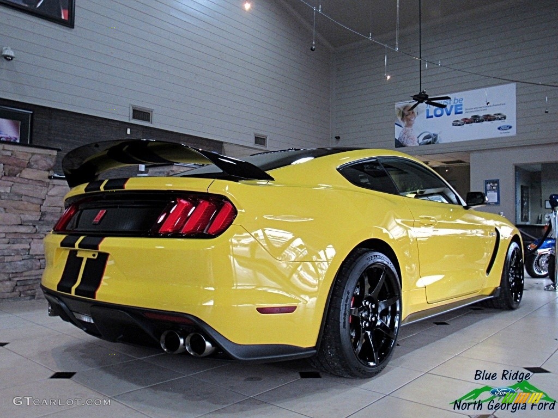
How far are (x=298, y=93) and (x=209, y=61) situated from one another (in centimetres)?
339

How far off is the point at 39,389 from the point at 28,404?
153mm

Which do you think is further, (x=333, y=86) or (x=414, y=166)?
(x=333, y=86)

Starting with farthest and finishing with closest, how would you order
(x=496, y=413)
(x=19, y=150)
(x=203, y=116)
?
(x=203, y=116) > (x=19, y=150) > (x=496, y=413)

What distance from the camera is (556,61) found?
10.8 metres

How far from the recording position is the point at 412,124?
1295 cm

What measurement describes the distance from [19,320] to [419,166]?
2.95m

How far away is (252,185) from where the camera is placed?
1.65 m

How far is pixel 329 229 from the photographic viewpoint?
5.89 feet

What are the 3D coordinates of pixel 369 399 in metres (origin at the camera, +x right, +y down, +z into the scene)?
(0.35, 0.75, 1.75)

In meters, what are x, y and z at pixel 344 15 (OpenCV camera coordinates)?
(1.81, -5.34, 12.27)

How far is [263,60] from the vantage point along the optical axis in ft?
38.8

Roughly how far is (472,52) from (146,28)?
8.45 metres

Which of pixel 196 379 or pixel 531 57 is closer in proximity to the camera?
pixel 196 379

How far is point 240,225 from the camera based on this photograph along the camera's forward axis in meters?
1.53

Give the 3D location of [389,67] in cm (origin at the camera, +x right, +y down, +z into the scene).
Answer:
(333, -424, 1337)

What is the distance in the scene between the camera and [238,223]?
1.53 metres

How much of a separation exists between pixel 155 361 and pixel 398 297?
4.06 feet

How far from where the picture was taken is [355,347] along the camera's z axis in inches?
76.9

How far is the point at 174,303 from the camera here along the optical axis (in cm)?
150

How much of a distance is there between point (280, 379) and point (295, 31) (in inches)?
489

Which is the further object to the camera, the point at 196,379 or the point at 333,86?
the point at 333,86

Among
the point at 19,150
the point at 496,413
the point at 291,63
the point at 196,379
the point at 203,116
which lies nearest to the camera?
the point at 496,413
